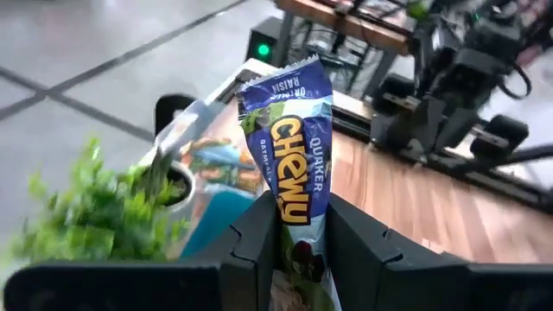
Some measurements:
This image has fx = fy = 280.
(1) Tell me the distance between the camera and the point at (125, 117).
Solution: ~1748 mm
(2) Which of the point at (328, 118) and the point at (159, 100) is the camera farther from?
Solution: the point at (159, 100)
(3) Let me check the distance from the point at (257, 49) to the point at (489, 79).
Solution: ~2444 mm
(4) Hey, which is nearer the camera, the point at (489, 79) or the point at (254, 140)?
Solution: the point at (254, 140)
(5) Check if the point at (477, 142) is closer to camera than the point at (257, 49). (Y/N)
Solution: Y
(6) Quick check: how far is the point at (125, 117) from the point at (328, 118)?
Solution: ~1941 mm
